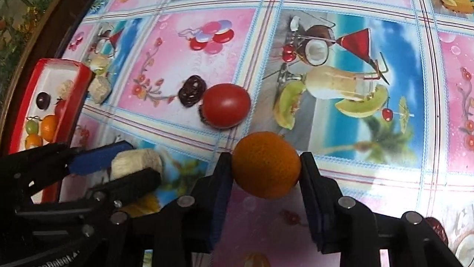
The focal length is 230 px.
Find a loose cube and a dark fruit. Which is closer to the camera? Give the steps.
Loose cube: pixel (100, 87), depth ≈ 19.4 cm
Dark fruit: pixel (192, 91), depth ≈ 16.6 cm
Compare the depths: 16.6 < 19.4
Answer: dark fruit
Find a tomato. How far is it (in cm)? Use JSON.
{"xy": [226, 105], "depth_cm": 14.2}
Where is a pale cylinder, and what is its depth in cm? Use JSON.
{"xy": [136, 162], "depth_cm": 13.4}
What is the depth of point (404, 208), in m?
0.112
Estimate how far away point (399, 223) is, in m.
0.066
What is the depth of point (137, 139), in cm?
17.9
